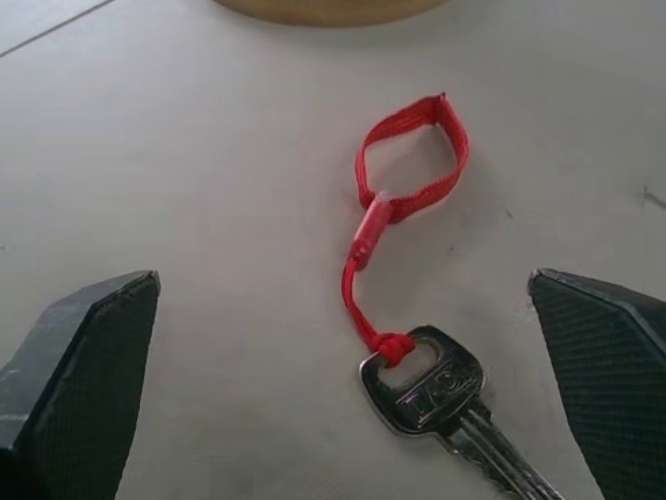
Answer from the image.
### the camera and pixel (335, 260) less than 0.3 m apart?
Yes.

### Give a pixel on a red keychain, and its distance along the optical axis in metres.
(371, 230), 0.132 m

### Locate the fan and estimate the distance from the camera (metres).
No fan visible.

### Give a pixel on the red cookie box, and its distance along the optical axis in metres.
Red cookie box not visible.

